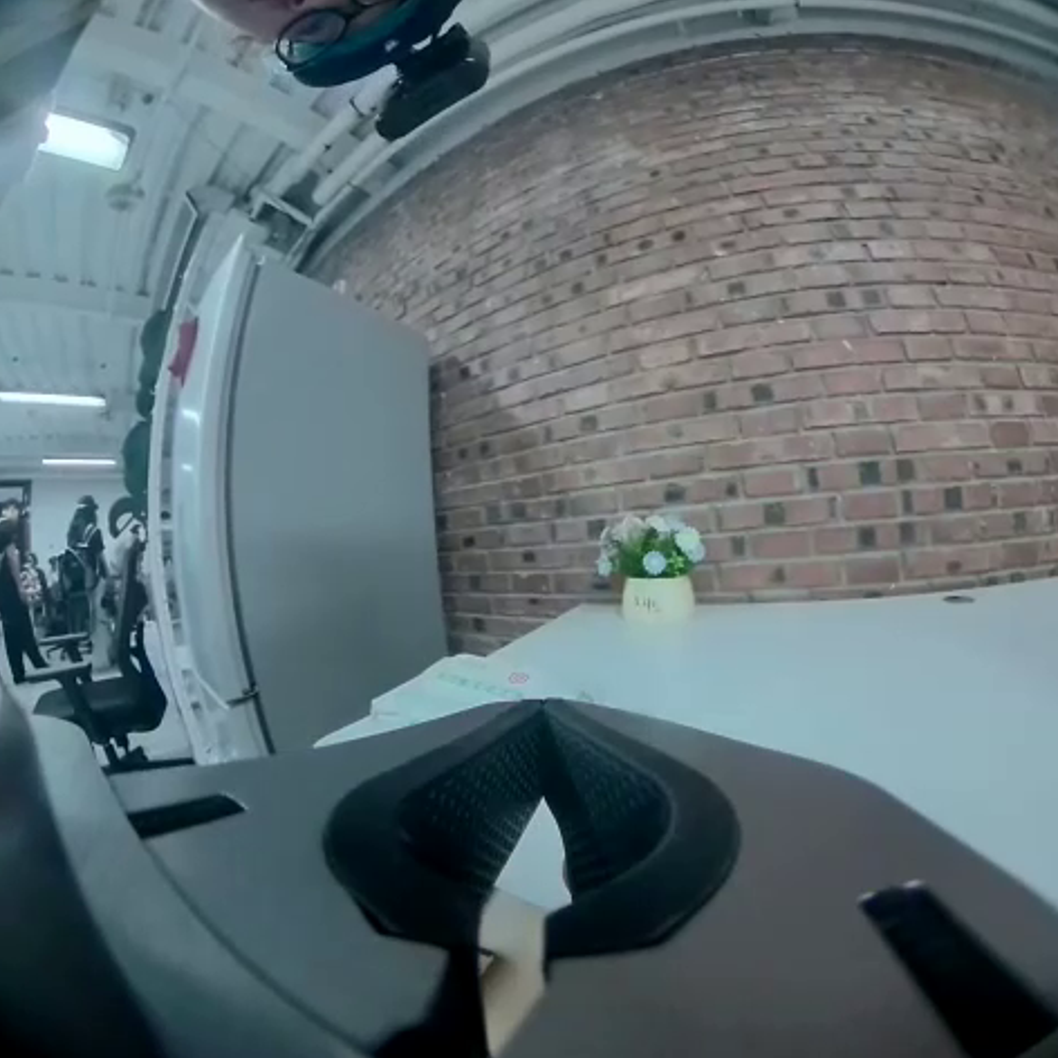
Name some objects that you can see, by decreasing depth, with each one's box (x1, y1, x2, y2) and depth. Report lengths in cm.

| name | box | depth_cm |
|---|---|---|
| white flower pot | [623, 576, 695, 623] | 52.3 |
| white paper | [316, 655, 592, 746] | 25.9 |

